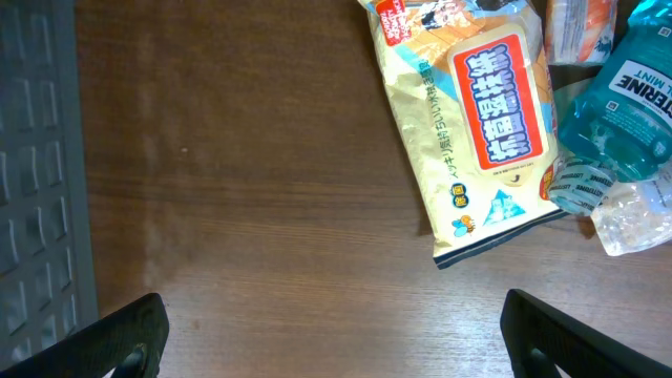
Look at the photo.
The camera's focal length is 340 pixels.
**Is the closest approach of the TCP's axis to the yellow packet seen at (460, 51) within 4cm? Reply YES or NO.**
NO.

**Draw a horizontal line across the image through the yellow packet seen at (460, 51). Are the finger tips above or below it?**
Below.

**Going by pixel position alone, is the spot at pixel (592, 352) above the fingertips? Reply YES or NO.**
NO.

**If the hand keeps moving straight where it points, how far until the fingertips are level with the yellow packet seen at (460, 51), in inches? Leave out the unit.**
7.2

